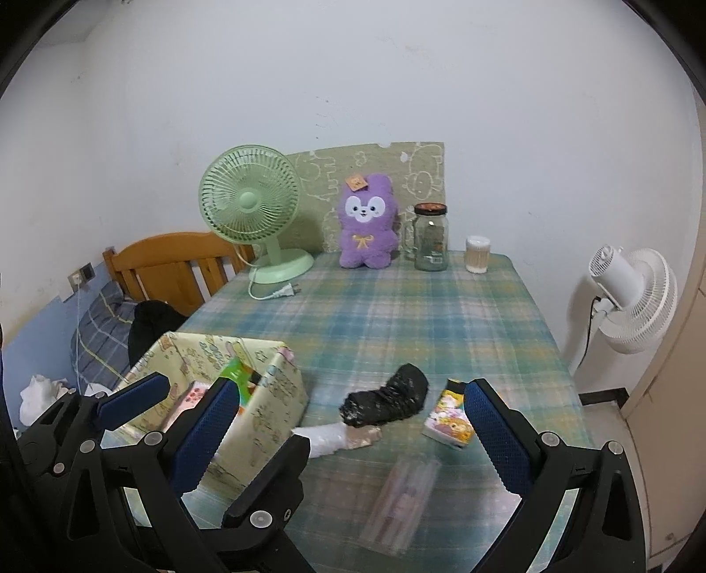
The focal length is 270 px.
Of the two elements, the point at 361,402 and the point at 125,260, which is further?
the point at 125,260

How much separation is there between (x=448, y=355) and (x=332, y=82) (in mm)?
637

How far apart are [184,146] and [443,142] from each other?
0.753 metres

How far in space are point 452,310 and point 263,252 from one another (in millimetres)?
575

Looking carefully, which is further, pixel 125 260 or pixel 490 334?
pixel 125 260

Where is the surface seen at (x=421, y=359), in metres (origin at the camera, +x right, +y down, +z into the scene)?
(0.097, 0.077, 0.364)

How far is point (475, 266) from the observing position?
0.547m

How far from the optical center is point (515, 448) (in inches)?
2.57

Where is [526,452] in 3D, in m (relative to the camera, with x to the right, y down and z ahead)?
(0.053, 0.045, 0.060)

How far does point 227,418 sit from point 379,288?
1.537 ft

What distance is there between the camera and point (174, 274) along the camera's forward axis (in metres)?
0.889

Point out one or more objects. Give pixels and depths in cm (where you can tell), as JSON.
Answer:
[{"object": "colourful packet", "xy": [447, 419], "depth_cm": 25.2}, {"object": "black sock", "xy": [383, 399], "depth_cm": 27.9}, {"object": "white rolled cloth", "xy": [326, 439], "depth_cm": 25.9}, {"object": "clear blurred package", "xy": [401, 503]}, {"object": "yellow cartoon-print fabric box", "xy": [273, 397], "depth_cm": 23.6}, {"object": "white floor fan", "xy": [630, 300]}]

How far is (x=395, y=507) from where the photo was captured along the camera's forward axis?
18.3 centimetres

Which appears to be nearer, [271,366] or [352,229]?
[271,366]

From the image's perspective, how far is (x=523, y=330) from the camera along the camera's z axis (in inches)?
14.80

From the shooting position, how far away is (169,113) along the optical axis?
56.4 centimetres

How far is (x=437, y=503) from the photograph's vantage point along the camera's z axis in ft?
0.636

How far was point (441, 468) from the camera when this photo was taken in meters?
0.226
